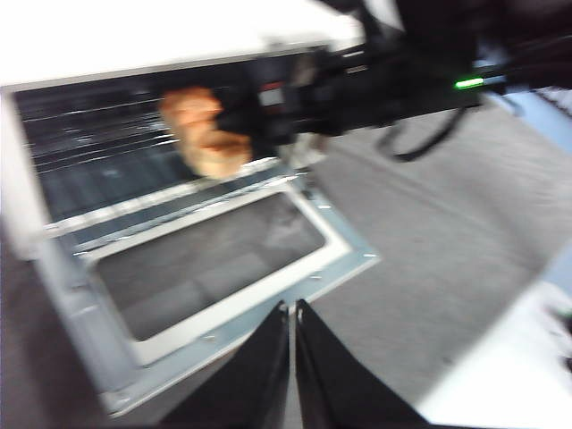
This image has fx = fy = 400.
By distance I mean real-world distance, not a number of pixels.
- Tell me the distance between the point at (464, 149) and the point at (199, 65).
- 22.1 inches
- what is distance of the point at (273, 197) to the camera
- 20.6 inches
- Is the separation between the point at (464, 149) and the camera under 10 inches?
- no
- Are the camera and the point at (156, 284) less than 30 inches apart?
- yes
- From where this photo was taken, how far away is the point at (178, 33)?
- 12.2 inches
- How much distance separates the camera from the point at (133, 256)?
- 16.3 inches
